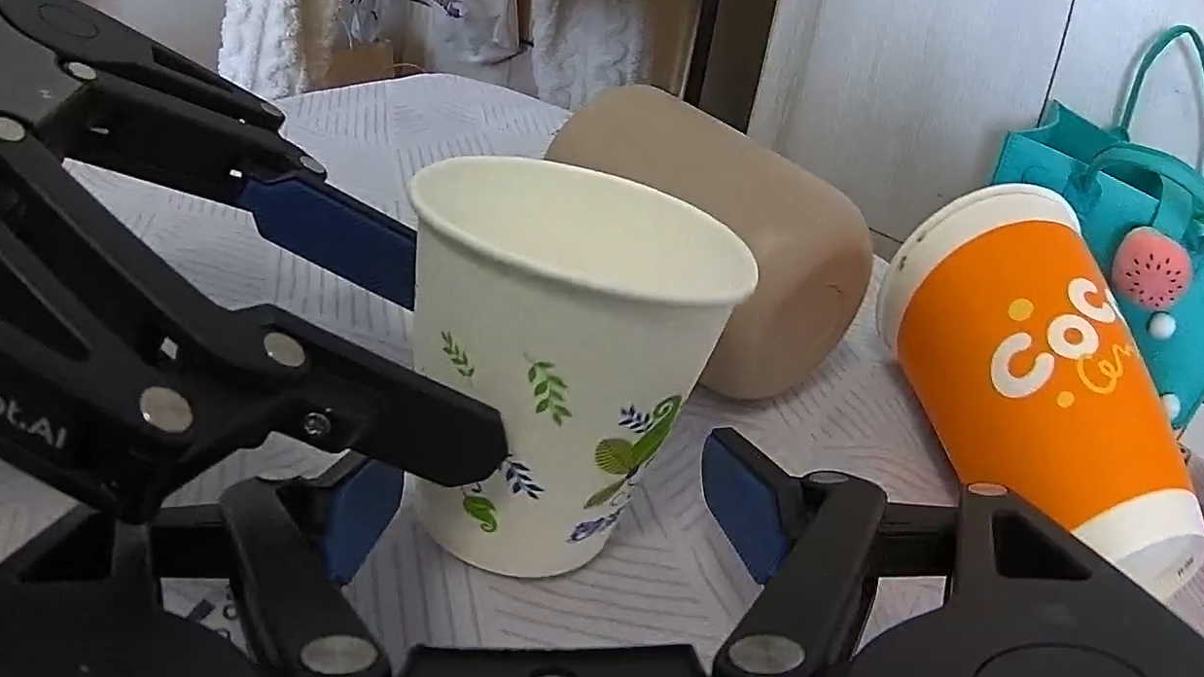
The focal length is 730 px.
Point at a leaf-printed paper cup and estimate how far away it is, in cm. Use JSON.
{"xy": [576, 300], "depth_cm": 11.2}
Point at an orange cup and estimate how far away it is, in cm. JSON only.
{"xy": [997, 312], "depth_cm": 18.9}
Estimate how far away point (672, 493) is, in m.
0.193
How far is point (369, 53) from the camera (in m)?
1.404
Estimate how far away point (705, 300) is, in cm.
11.7
